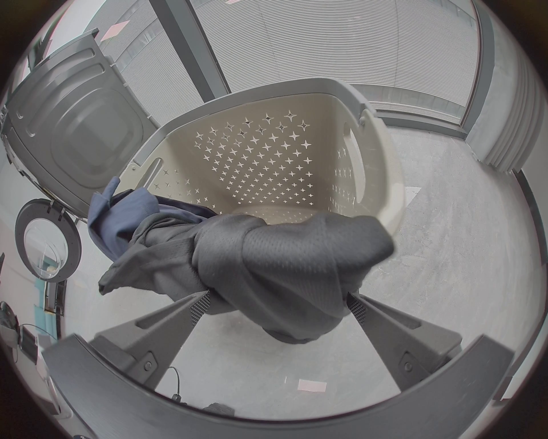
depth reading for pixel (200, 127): 26 cm
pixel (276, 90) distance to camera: 19 cm
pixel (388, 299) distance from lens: 29 cm
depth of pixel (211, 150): 31 cm
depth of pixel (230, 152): 31 cm
